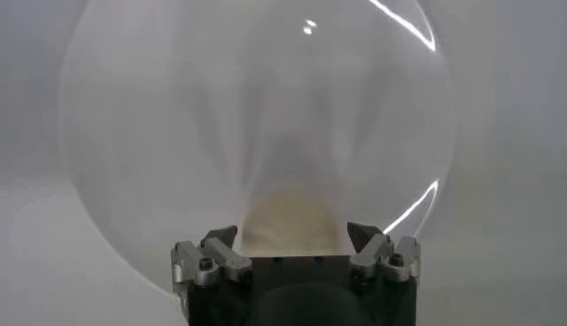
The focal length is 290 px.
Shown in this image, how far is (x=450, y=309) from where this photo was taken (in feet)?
0.913

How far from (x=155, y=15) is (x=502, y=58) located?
318 mm

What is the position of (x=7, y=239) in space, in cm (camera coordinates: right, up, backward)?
(-22.7, -5.8, -23.6)

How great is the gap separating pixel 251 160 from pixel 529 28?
0.298m

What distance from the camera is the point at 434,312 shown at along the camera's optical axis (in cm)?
27.6

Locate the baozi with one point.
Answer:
[291,213]

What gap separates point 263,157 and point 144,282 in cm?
14.7

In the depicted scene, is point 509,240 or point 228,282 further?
point 509,240

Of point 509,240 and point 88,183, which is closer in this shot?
point 88,183

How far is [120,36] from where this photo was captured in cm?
22.4

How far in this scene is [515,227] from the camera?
285 mm

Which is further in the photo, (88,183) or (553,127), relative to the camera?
(553,127)

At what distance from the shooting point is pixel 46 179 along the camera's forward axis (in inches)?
9.36

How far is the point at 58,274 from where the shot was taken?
9.45 inches

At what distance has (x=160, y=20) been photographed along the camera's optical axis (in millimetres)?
231

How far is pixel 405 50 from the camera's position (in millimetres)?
252

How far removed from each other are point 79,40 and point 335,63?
0.658 ft

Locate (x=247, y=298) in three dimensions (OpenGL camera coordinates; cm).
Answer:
(-1.7, -5.9, -13.1)
